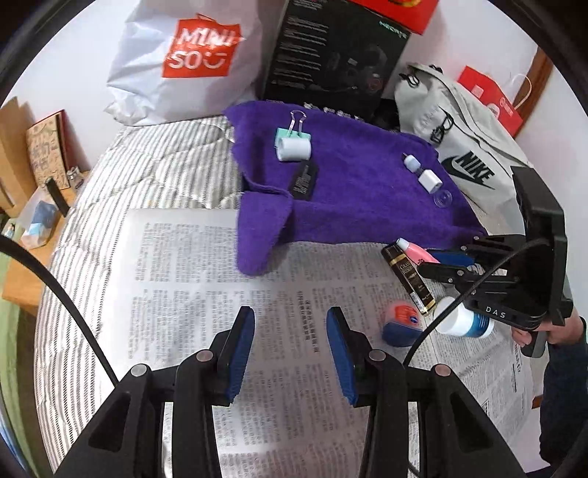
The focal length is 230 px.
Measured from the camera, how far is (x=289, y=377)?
13.3 centimetres

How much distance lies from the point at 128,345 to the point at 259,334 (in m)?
0.094

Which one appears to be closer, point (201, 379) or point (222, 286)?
point (201, 379)

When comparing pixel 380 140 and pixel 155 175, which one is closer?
pixel 155 175

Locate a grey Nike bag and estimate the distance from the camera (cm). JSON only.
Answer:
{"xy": [467, 154], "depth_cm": 29.5}

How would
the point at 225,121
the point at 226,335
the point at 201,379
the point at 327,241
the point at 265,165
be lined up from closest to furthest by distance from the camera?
the point at 201,379 < the point at 226,335 < the point at 327,241 < the point at 265,165 < the point at 225,121

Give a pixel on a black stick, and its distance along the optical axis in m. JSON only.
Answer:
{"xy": [304, 180], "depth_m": 0.216}

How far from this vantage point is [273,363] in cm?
13.7

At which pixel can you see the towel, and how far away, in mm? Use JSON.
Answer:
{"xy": [349, 191], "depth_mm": 242}

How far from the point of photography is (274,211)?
0.512 ft

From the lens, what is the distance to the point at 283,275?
0.174 meters

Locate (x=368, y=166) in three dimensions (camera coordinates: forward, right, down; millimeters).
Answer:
(286, 110, -124)

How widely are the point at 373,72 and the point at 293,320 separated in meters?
0.399

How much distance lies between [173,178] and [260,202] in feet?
0.386

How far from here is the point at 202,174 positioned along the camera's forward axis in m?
0.214

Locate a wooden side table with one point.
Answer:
[24,277]

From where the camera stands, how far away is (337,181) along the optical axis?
246 mm

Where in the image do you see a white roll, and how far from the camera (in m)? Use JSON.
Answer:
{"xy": [294, 148], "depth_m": 0.226}

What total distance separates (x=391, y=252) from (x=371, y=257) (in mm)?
22

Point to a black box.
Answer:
(330, 55)

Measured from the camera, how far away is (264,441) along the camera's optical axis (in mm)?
105

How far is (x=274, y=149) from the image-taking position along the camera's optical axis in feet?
0.830

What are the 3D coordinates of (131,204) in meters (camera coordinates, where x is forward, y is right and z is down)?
(0.175, -0.153, -0.049)
